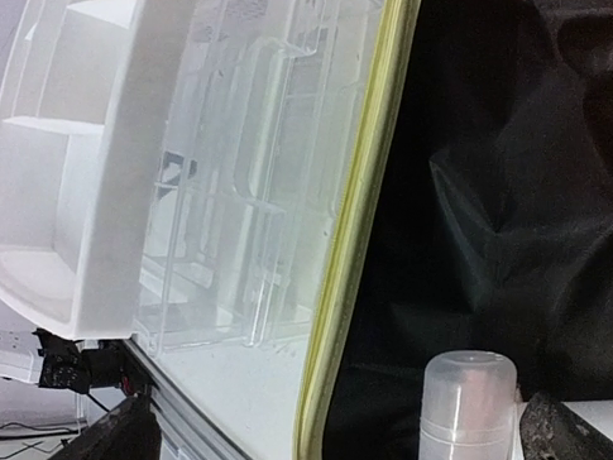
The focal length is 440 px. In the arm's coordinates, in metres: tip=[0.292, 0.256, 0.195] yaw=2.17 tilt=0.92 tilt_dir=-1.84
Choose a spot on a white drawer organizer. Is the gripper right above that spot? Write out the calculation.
White drawer organizer: pixel (281, 36)
Going straight down, the gripper lands at: (539, 336)
Offset right in the picture ≈ -0.092 m
Offset up in the picture ≈ 0.173 m
Picture right, in the arm's axes = (cos(yaw), sin(yaw)) = (cos(2.17), sin(2.17)) = (-0.564, 0.826)
Picture up, in the arm's axes = (-sin(yaw), cos(yaw)) = (-0.826, -0.564)
Move = offset right * picture right + offset up * picture up = -0.092 * (-0.564, 0.826) + 0.173 * (-0.826, -0.564) = (-0.091, -0.174) m
New position = tip + move = (0.292, 0.256) + (-0.091, -0.174) = (0.201, 0.082) m
Distance to move = sqrt((-0.091)^2 + (-0.174)^2) = 0.196 m
Lined up (within 0.02 m)? 0.196 >= 0.02, so no
